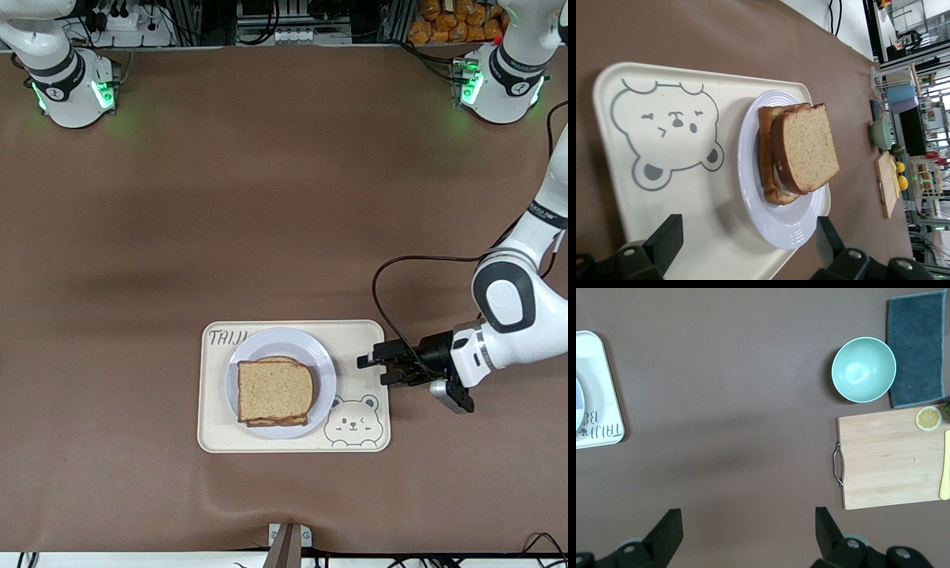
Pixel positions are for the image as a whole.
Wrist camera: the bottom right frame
the mint bowl at (863, 369) span across (centimetres):
13
